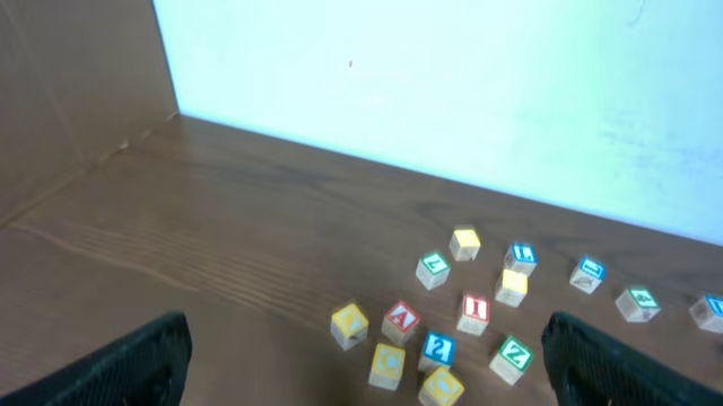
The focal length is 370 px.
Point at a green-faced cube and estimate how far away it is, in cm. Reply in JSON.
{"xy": [636, 303], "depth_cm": 44.8}
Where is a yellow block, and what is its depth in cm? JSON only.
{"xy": [350, 320], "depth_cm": 38.8}
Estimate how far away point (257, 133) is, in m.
0.709
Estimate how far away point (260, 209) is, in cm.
54.7
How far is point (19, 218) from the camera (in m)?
0.486
